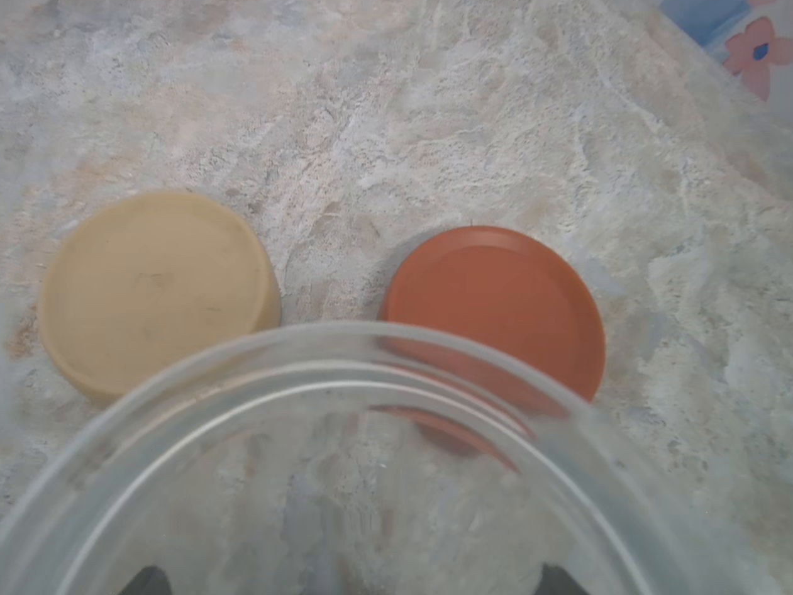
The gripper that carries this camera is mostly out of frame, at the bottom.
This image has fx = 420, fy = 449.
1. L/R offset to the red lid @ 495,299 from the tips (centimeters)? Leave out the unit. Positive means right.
5.1
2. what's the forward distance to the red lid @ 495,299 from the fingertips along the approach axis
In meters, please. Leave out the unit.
0.094
